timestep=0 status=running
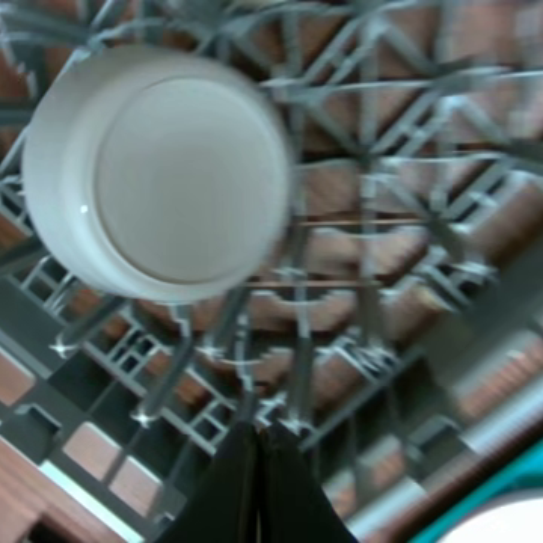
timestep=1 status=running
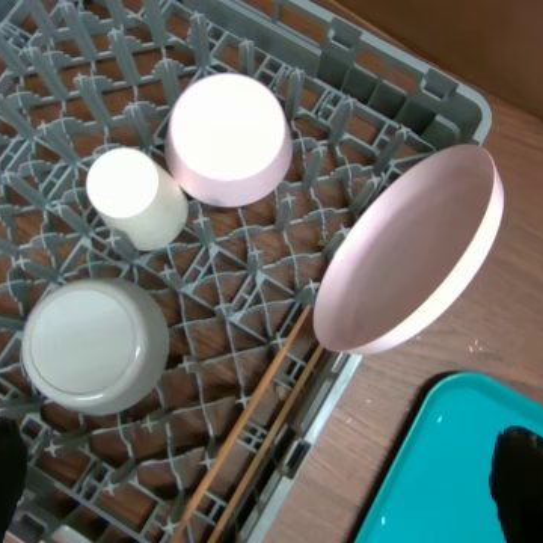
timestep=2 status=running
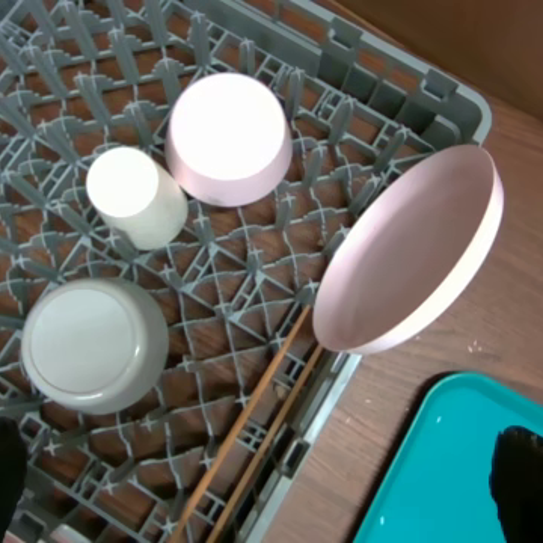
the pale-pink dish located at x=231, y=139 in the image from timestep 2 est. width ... 10.5 centimetres
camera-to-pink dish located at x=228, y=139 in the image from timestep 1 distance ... 41.3 centimetres
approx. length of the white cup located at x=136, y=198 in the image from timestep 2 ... 9.9 centimetres
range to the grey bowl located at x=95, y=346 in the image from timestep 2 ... 37.5 centimetres
